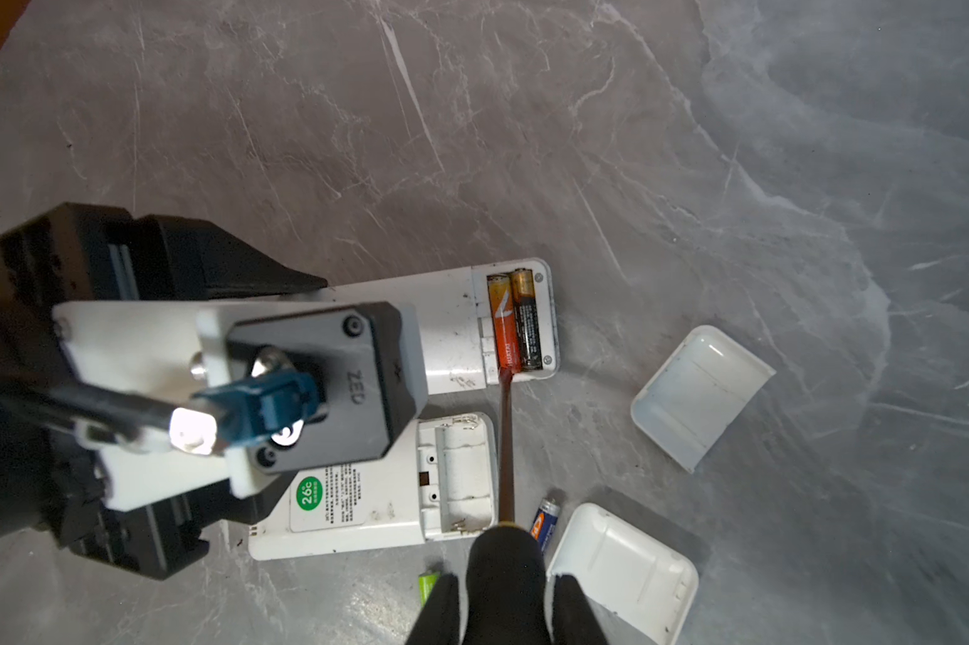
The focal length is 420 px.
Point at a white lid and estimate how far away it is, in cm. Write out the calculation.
Position in the image: (710, 378)
Opposite edges: (656, 443), (739, 344)
Size in pixels = sqrt((739 - 656)^2 + (443 - 344)^2) = 129 px
Real size ≈ 5.6 cm
Distance from the camera = focal length * real size / size in pixels = 420 * 5.6 / 129 = 18.2 cm
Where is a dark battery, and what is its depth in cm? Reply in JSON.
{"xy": [522, 277], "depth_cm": 19.9}
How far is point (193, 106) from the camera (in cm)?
31.9
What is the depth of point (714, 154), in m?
0.22
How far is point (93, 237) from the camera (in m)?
0.11
